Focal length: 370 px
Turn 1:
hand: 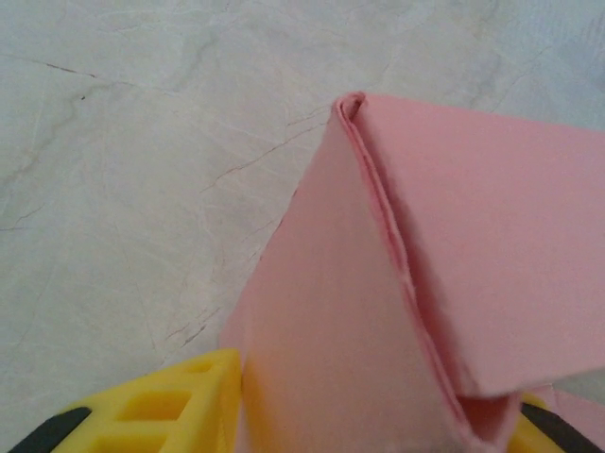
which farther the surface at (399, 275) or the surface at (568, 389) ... the surface at (568, 389)
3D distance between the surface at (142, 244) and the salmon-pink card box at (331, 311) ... 0.09 metres
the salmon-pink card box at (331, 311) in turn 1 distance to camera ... 0.06 metres
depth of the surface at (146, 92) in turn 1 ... 0.15 metres
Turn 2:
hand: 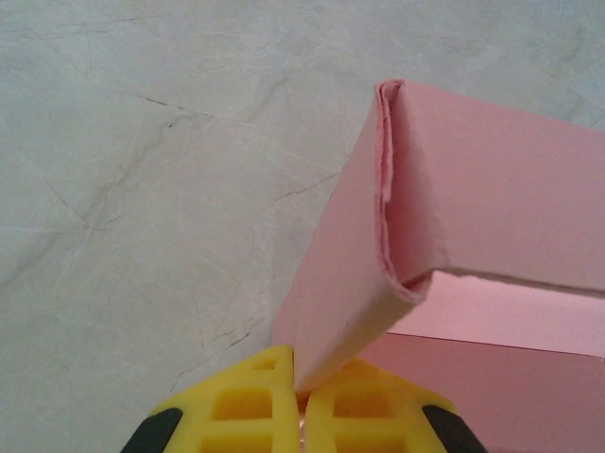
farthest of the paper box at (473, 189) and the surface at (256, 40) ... the surface at (256, 40)
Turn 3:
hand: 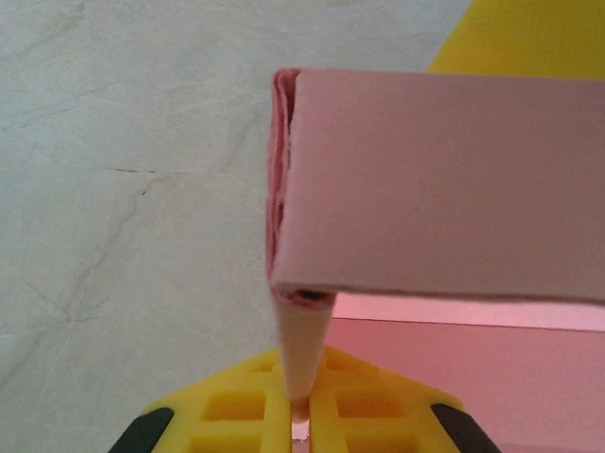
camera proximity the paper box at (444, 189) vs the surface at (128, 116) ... the paper box at (444, 189)
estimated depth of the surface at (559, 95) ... 0.05 metres
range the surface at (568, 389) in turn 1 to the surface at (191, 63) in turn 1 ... 0.23 metres
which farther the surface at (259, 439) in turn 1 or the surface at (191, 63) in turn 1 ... the surface at (191, 63) in turn 1
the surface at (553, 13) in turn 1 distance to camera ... 0.34 metres
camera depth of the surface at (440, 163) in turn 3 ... 0.05 metres
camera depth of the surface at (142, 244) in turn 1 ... 0.13 metres
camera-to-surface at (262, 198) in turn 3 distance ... 0.16 metres
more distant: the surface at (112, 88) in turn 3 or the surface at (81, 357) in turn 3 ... the surface at (112, 88) in turn 3
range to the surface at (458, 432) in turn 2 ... 0.06 metres
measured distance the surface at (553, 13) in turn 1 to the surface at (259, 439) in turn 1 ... 0.43 metres
